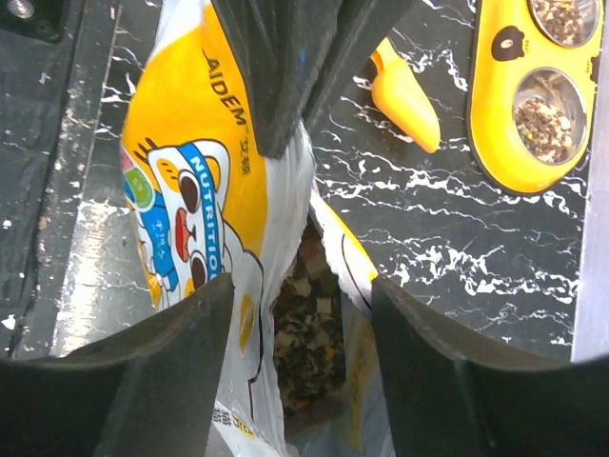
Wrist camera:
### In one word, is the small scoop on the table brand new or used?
Unknown; the photo can't show that.

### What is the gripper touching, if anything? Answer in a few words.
An open plastic bag

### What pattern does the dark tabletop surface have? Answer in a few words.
White marble-like veins

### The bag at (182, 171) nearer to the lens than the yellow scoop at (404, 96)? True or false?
True

